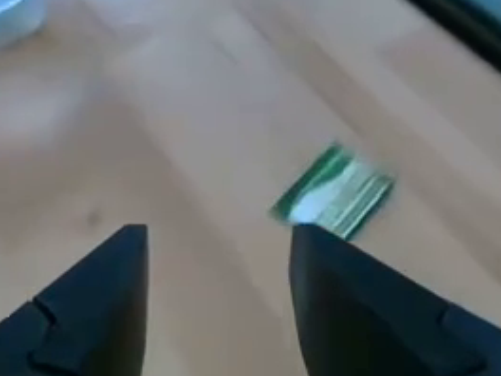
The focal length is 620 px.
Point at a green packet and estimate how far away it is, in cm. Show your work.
Pixel: (336, 196)
Opposite edges: (306, 173), (363, 223)
Span in pixels = √((363 − 306)² + (223 − 173)²) = 76 px
Real span ≈ 3.8 cm
Distance = focal length × real span / span in pixels = 620 × 3.8 / 76 = 31.0 cm
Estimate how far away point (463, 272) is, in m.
0.28
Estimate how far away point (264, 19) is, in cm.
39.2
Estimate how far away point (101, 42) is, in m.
0.40
